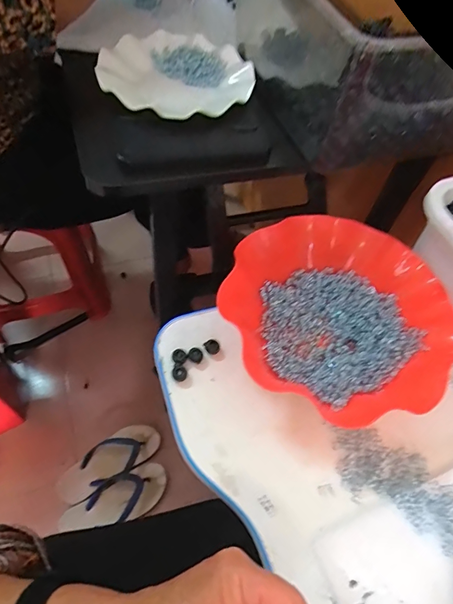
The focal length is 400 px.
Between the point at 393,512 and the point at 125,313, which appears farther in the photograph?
the point at 125,313

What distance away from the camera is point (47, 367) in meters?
1.063

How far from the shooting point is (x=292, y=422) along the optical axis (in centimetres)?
37.9

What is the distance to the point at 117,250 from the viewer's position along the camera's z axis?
1406mm

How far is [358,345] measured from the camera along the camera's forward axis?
16.14 inches

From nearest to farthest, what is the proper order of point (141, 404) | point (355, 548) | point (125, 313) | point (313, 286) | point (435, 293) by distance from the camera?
1. point (355, 548)
2. point (435, 293)
3. point (313, 286)
4. point (141, 404)
5. point (125, 313)

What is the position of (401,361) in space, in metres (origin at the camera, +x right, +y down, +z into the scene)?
(0.172, 0.059, 0.388)

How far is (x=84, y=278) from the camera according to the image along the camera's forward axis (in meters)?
1.048

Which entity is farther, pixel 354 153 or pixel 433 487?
pixel 354 153

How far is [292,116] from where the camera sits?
44.3 cm

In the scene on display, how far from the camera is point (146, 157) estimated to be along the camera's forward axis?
0.391 meters

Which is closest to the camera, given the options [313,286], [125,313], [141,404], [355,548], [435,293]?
[355,548]

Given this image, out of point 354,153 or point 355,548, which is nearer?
point 355,548

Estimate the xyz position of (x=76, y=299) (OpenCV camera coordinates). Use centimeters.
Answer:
(-41.2, -0.6, 108.8)

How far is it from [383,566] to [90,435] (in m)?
0.827

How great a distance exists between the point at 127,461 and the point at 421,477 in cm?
71.7

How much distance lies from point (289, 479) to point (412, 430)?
5.24 inches

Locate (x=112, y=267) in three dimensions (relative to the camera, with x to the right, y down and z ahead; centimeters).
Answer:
(-35.9, -10.7, 124.2)

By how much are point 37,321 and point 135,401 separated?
1.138 ft

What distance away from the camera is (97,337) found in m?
1.115

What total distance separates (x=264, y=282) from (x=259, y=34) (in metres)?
0.339

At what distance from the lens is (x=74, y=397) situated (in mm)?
1030

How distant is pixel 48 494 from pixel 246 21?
0.963 metres
